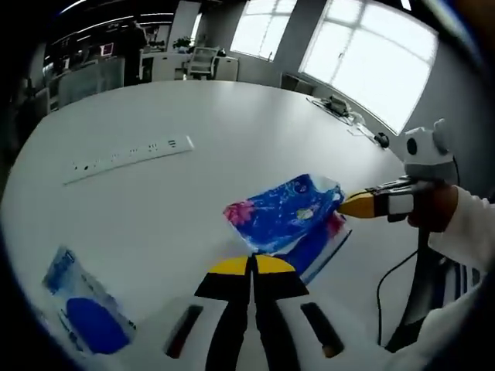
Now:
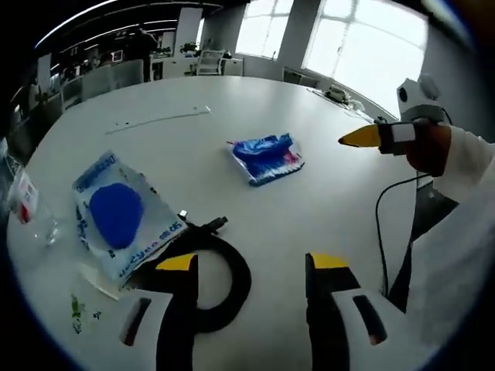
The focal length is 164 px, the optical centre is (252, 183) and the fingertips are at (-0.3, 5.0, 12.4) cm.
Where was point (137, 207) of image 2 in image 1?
[122, 338]
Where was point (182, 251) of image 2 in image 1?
out of view
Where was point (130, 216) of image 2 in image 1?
[116, 347]
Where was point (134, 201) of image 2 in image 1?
[115, 329]
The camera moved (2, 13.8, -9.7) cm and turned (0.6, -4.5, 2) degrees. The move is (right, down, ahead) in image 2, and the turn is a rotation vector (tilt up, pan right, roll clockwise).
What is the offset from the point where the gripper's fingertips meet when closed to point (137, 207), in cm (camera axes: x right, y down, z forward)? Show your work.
In image 1: (122, 338)
Lens distortion: too large to triangulate
Depth by eye ≈ 16.8 cm
Right of the camera ≈ -14.5 cm
Down from the camera ≈ 3.0 cm
From the fingertips = (right, down, depth) - fingertips = (-14.5, 3.0, 16.8) - (-0.3, 5.0, 12.4) = (-14.2, -2.0, 4.4) cm
Between the fingers? no
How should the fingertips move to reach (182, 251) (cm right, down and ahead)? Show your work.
In image 1: out of view, so can't triangulate
Depth by eye ≈ 15.2 cm
Right of the camera ≈ -7.5 cm
Down from the camera ≈ 7.2 cm
From the fingertips = (right, down, depth) - fingertips = (-7.5, 7.2, 15.2) - (-0.3, 5.0, 12.4) = (-7.2, 2.2, 2.8) cm
Between the fingers? no
